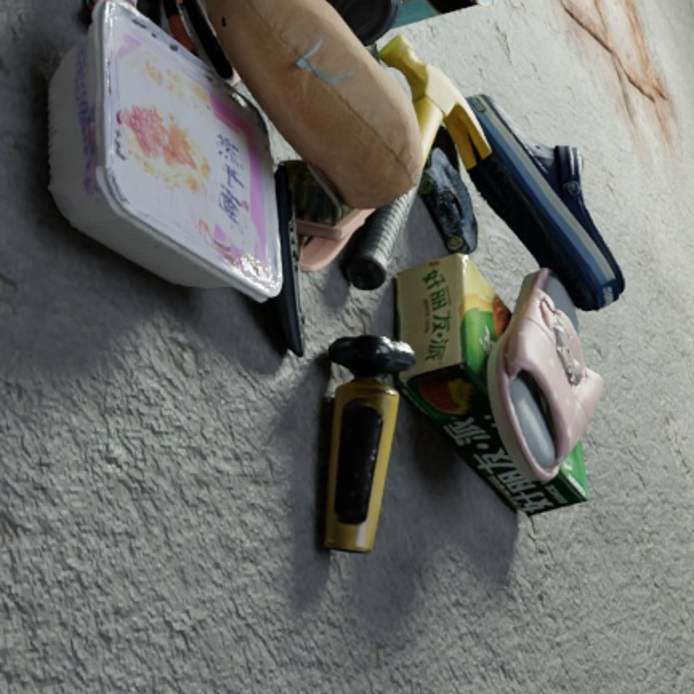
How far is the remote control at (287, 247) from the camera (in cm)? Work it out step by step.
Edges: (276, 168), (292, 355)
Real size across the line of sight ≈ 12.2 cm
Size in pixels = √((292 - 276)² + (355 - 168)²) = 188 px
Focal length ≈ 1470 px
Distance = focal length · real size / size in pixels = 1470 · 12.2 / 188 = 95.4 cm
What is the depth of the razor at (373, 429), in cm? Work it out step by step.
Edges: (370, 334), (365, 552)
Real size across the line of sight ≈ 14.5 cm
Size in pixels = √((370 - 365)² + (552 - 334)²) = 218 px
Distance = focal length · real size / size in pixels = 1470 · 14.5 / 218 = 97.8 cm
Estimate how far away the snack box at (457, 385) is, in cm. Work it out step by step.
Edges: (412, 267), (541, 514)
Real size across the line of sight ≈ 23.0 cm
Size in pixels = √((541 - 412)² + (514 - 267)²) = 279 px
Distance = focal length · real size / size in pixels = 1470 · 23.0 / 279 = 121.2 cm
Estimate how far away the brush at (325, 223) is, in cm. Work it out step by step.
Edges: (280, 165), (365, 223)
Real size across the line of sight ≈ 7.3 cm
Size in pixels = √((365 - 280)² + (223 - 165)²) = 103 px
Distance = focal length · real size / size in pixels = 1470 · 7.3 / 103 = 104.2 cm
